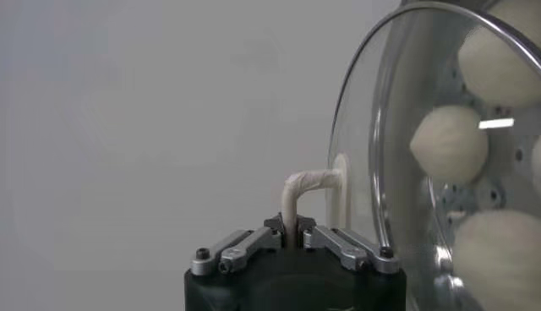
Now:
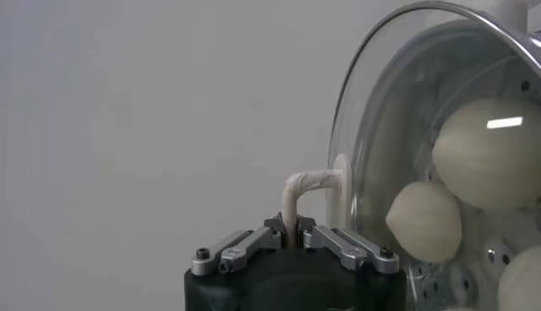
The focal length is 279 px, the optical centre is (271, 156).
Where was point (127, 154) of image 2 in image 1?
[150, 117]
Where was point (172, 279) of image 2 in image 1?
[197, 238]
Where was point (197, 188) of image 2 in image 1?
[218, 148]
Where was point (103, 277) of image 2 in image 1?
[132, 237]
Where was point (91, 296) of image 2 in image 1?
[122, 255]
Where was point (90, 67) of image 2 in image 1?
[111, 33]
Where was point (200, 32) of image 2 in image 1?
out of view
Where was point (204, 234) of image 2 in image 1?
[227, 193]
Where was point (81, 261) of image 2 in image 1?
[111, 223]
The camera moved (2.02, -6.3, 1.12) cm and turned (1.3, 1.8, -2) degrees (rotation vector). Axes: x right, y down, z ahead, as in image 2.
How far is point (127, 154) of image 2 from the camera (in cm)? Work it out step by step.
Match in image 1: (150, 117)
Lens distortion: small
Without the rotation = (150, 117) rotated by (-1.3, -1.8, 2) degrees = (141, 119)
Parallax in y = 119 − 154 = -35 px
Pixels from centre = 119 − 156 = -37 px
Depth = (focal length × move down − pixels from centre × move ahead) ÷ parallax = (279 × (-6.3) − (-37) × 1.12) ÷ (-35) = (-1757.7 − (-41.44)) ÷ (-35) = -1716.26 ÷ (-35) = 49.0 cm
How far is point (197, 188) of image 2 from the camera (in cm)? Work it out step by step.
Match in image 1: (218, 148)
Lens distortion: small
Without the rotation = (218, 148) rotated by (-1.3, -1.8, 2) degrees = (209, 152)
Parallax in y = 152 − 188 = -36 px
Pixels from centre = 152 − 156 = -4 px
Depth = (focal length × move down − pixels from centre × move ahead) ÷ parallax = (279 × (-6.3) − (-4) × 1.12) ÷ (-36) = (-1757.7 − (-4.48)) ÷ (-36) = -1753.22 ÷ (-36) = 48.7 cm
